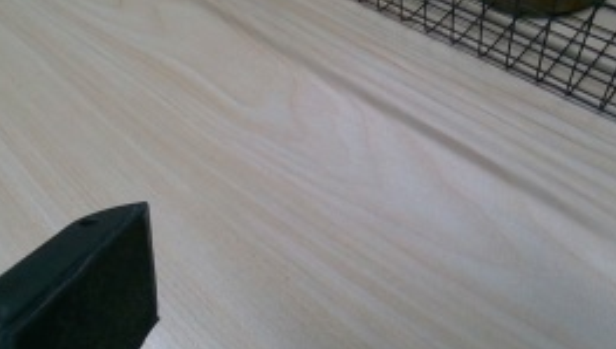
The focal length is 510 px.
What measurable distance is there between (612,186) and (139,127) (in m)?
0.190

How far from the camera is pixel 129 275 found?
3.25 inches

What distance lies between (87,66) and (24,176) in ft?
0.212

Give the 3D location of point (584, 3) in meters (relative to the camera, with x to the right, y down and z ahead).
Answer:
(0.116, -0.072, 0.207)

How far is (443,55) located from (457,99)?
0.084ft

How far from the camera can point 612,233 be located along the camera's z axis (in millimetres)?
159

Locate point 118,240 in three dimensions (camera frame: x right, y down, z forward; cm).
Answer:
(-2.9, 1.0, 7.9)

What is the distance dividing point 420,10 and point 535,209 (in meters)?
0.112

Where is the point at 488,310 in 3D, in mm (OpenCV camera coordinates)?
(56, 42, 155)

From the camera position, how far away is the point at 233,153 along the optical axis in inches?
8.29

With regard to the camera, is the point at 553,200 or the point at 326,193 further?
the point at 326,193

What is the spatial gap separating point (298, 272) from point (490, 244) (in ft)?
0.215

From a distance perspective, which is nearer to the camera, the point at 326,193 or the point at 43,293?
the point at 43,293

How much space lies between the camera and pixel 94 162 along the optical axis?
0.224 metres

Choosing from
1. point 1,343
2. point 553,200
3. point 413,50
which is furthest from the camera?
point 413,50

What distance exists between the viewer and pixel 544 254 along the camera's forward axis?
160 millimetres

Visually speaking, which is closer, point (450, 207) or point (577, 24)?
point (450, 207)

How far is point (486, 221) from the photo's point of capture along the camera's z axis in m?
0.171

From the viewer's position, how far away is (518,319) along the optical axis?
151mm

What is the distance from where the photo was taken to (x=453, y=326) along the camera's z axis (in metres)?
0.154

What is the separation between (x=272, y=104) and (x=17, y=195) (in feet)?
0.377

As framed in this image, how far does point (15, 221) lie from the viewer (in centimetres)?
21.5

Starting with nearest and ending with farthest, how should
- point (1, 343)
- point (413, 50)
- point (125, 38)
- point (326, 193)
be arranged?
point (1, 343) < point (326, 193) < point (413, 50) < point (125, 38)
